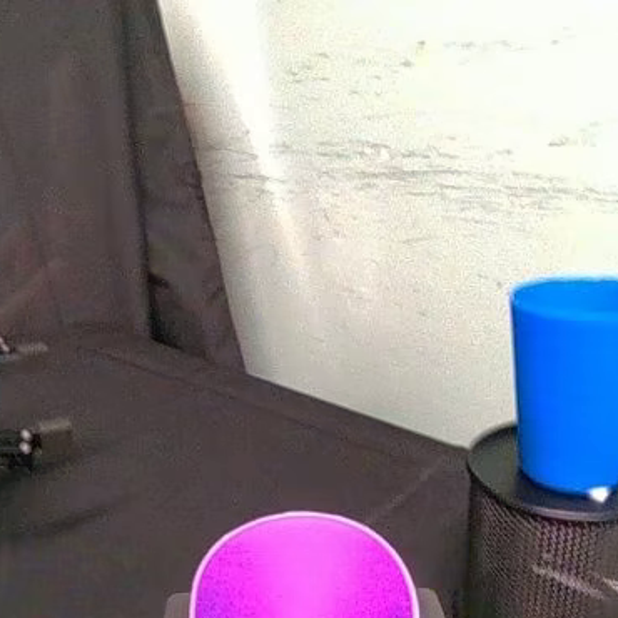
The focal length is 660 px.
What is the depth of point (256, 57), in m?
0.901
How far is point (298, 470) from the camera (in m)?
0.505
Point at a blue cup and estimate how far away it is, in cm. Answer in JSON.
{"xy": [587, 334], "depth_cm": 24.7}
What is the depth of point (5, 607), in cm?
39.2
